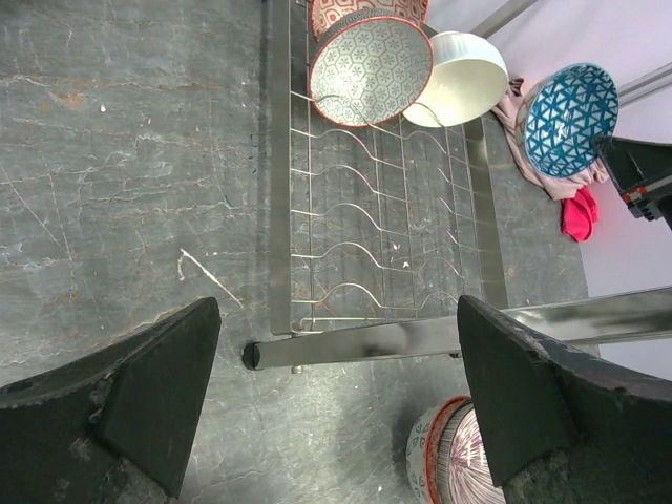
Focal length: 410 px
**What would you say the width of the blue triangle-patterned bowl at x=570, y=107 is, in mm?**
Around 86 millimetres, I'd say.

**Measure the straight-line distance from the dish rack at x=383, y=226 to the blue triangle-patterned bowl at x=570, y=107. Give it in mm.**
About 233 millimetres, straight-line.

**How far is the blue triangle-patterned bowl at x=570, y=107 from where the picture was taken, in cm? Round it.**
43 centimetres, roughly.

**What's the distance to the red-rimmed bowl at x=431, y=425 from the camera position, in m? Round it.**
It's about 0.37 metres away.

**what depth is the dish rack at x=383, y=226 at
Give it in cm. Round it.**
About 47 centimetres.

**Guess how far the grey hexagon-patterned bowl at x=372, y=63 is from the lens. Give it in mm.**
The grey hexagon-patterned bowl at x=372, y=63 sits about 413 millimetres away.

